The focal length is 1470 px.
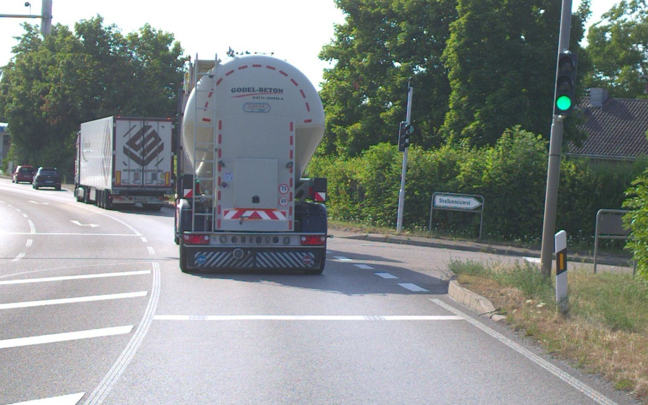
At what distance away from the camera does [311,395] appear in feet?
35.4

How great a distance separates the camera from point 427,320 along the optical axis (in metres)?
17.0

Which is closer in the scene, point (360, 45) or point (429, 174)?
point (429, 174)

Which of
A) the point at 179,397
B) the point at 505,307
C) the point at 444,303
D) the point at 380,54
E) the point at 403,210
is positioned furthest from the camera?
the point at 380,54

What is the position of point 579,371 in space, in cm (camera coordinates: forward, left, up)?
(1242, -216, -143)

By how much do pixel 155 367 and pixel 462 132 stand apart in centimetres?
3748

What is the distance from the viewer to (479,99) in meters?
48.1

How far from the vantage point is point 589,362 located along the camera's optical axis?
508 inches

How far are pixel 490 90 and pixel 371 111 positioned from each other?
337 inches

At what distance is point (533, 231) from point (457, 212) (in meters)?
2.62

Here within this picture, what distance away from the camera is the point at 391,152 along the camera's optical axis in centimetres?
4717

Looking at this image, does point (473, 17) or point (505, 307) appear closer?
point (505, 307)

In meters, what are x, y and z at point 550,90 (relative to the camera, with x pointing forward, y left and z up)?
(48.34, -7.46, 3.66)

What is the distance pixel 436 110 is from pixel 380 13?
537 centimetres

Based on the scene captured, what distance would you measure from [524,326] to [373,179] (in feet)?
104

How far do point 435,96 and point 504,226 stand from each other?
10.1 m

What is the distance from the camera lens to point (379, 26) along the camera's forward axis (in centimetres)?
5554

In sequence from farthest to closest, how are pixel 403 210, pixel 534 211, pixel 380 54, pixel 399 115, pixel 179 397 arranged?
pixel 380 54 → pixel 399 115 → pixel 403 210 → pixel 534 211 → pixel 179 397

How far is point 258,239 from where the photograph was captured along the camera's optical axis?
962 inches

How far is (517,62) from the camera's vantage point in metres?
47.4

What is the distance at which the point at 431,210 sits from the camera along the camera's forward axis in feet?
148

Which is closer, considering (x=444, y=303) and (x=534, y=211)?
(x=444, y=303)

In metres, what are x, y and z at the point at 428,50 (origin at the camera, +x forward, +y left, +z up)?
(53.06, -3.76, 5.46)
